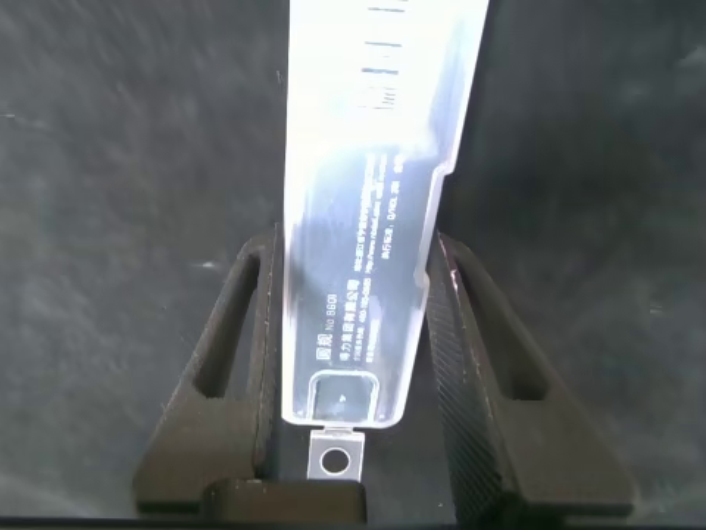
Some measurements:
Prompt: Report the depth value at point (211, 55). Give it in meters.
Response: I'd estimate 0.101 meters.

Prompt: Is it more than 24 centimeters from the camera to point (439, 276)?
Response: no

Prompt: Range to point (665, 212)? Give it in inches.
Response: It's 4.8 inches away.

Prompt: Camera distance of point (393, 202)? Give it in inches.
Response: 4.4 inches or so.

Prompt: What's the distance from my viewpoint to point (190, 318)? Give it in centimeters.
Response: It's roughly 13.3 centimeters from the lens.

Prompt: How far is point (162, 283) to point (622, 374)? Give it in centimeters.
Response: Roughly 13.7 centimeters.

